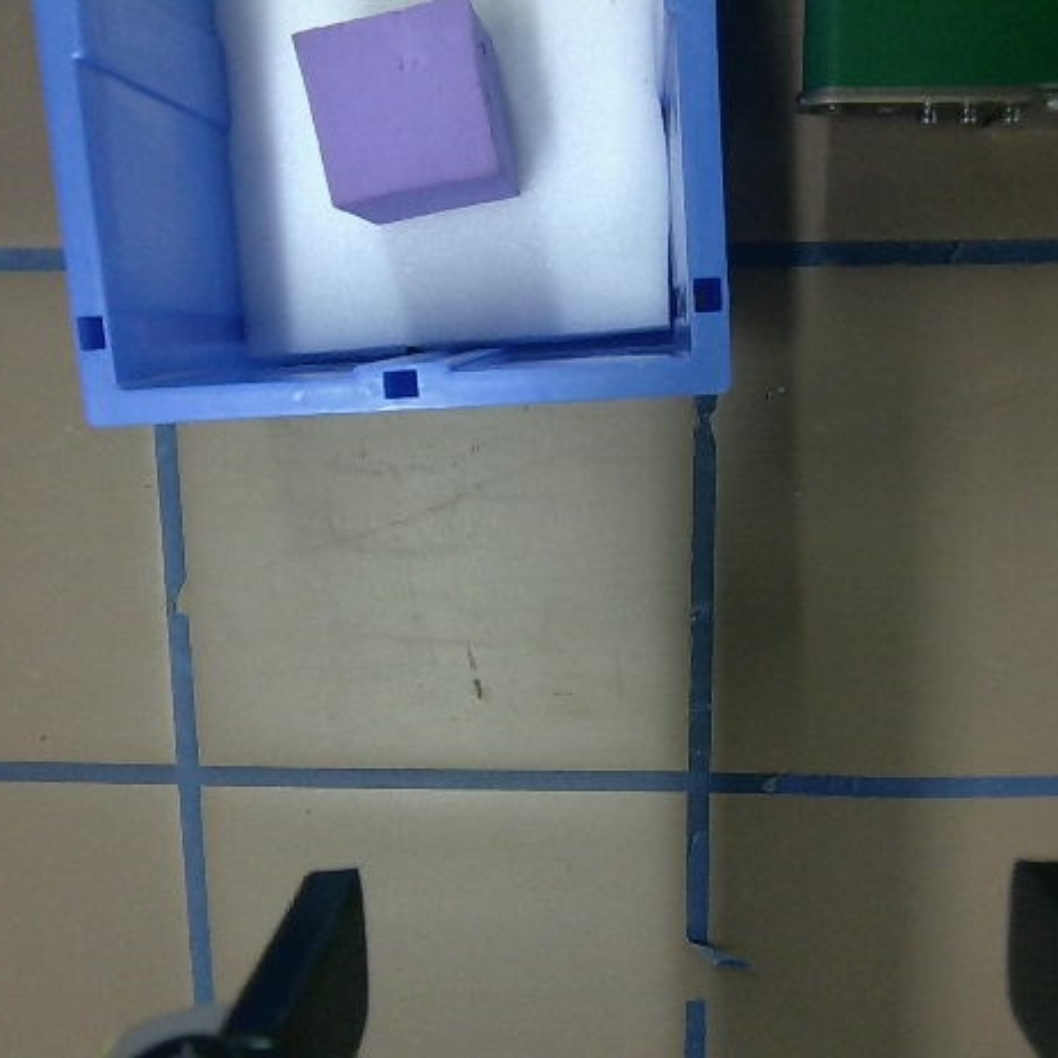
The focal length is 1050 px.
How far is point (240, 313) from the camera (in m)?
0.42
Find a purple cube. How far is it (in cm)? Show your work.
Position in the image: (409, 103)
Opposite edges: (385, 13), (433, 212)
Span in the image = √((433 − 385)² + (212 − 13)²) = 205 px
Physical span ≈ 6.9 cm
Distance = focal length × physical span ÷ span in the image = 1050 × 6.9 ÷ 205 = 35.3 cm
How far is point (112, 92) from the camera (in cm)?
33.6
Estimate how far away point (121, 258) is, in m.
0.34
